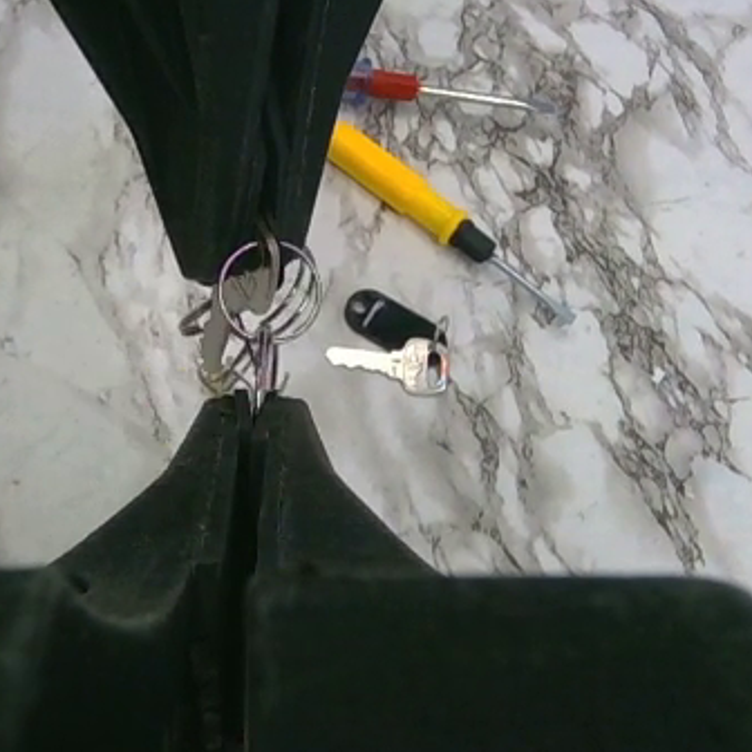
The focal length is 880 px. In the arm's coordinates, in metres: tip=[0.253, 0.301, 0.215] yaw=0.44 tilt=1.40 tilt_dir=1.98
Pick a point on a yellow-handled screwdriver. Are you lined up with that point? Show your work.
Yellow-handled screwdriver: pixel (408, 191)
Spot straight below the gripper: (190, 634)
Offset right in the picture ≈ 0.091 m
Offset up in the picture ≈ 0.197 m
Picture right, in the arm's axes = (cos(yaw), sin(yaw)) = (cos(0.44), sin(0.44)) = (0.905, 0.426)
Picture up, in the arm's axes = (-sin(yaw), cos(yaw)) = (-0.426, 0.905)
Move = offset right · picture right + offset up · picture up = 0.091 · (0.905, 0.426) + 0.197 · (-0.426, 0.905) = (-0.002, 0.217) m
Goal = tip + move = (0.253, 0.301) + (-0.002, 0.217) = (0.251, 0.518) m
Distance to move = √((-0.002)² + 0.217²) = 0.217 m
Lined up (within 0.02 m)? 0.217 ≥ 0.02, so no
